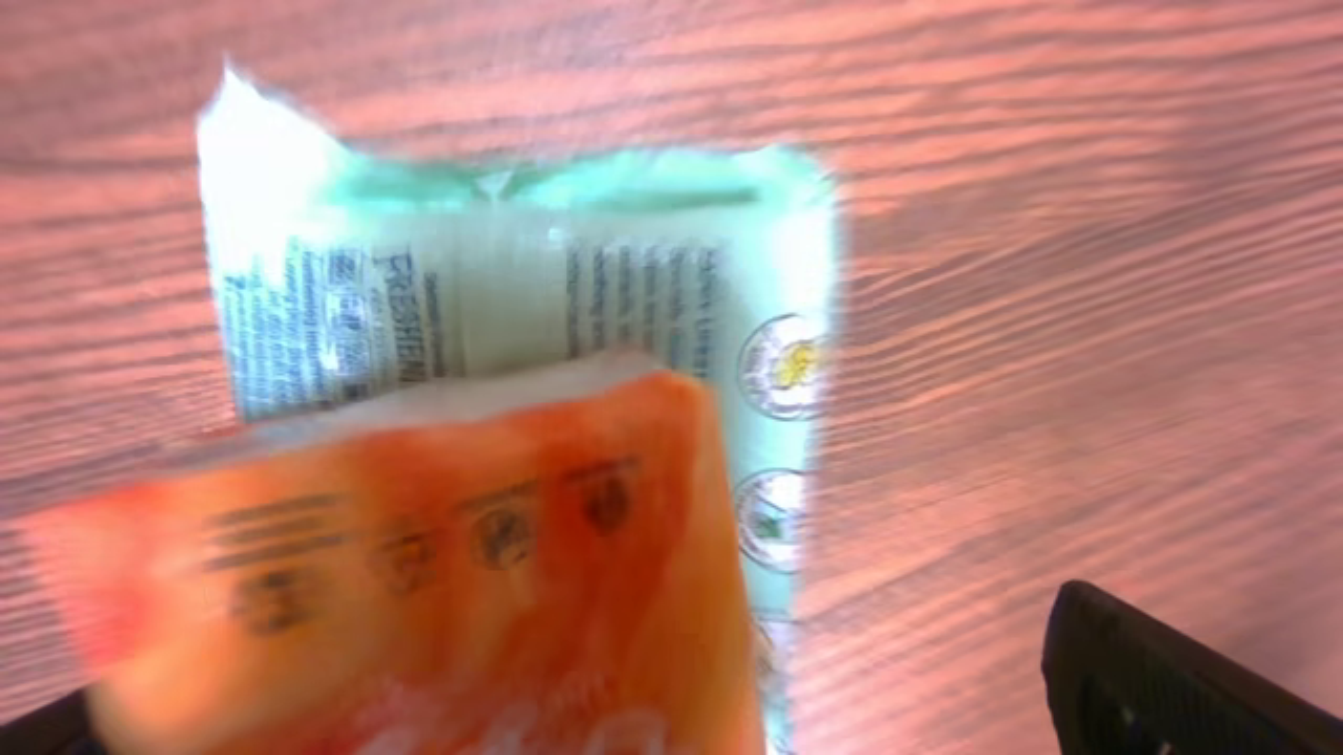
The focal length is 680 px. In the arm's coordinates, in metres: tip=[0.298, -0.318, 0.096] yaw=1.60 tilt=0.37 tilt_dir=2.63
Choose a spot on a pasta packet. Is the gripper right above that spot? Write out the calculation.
Pasta packet: pixel (408, 273)
Going straight down, the gripper lands at: (600, 451)
Error right in the picture ≈ -0.050 m
Error up in the picture ≈ 0.048 m
Picture right, in the arm's axes = (cos(yaw), sin(yaw)) = (cos(1.60), sin(1.60)) = (-0.029, 1.000)
Picture up, in the arm's axes = (-sin(yaw), cos(yaw)) = (-1.000, -0.029)
Move = error right × picture right + error up × picture up = -0.050 × (-0.029, 1.000) + 0.048 × (-1.000, -0.029) = (-0.047, -0.051) m
New position = tip + move = (0.298, -0.318) + (-0.047, -0.051) = (0.251, -0.369) m
Length of the move = √((-0.047)² + (-0.051)²) = 0.069 m
Lined up (within 0.02 m)? 0.069 ≥ 0.02, so no
